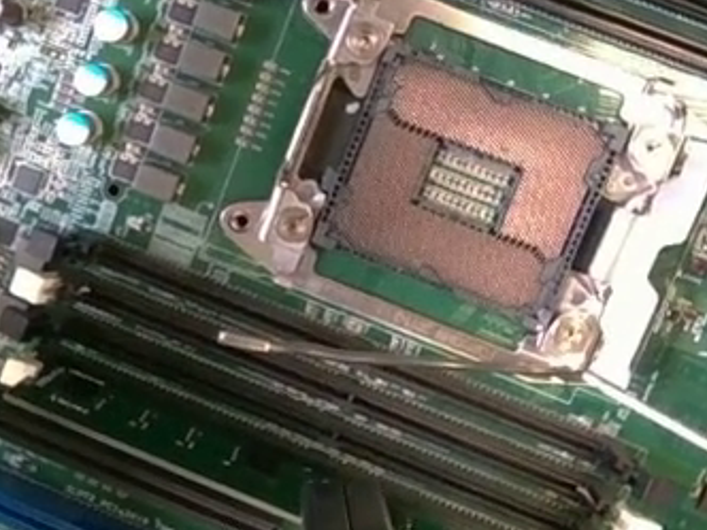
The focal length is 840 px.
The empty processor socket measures 5.9 cm across.
